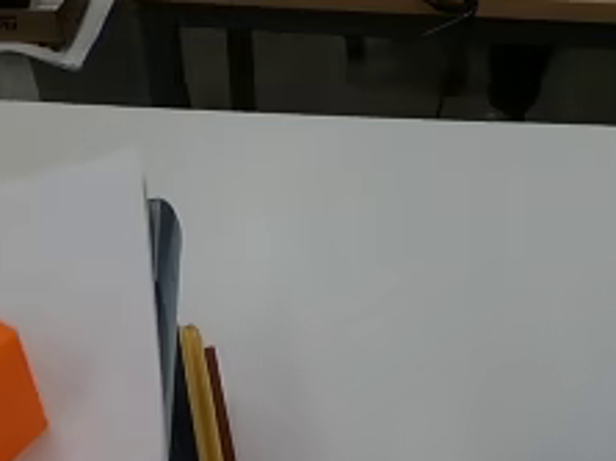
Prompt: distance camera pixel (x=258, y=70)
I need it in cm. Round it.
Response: 251 centimetres

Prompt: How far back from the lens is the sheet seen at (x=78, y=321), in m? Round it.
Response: 0.32 metres

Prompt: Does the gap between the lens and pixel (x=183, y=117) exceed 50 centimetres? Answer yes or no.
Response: yes

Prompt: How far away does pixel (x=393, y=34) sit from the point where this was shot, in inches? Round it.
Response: 48 inches

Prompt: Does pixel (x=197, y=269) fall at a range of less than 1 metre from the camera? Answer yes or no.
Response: yes

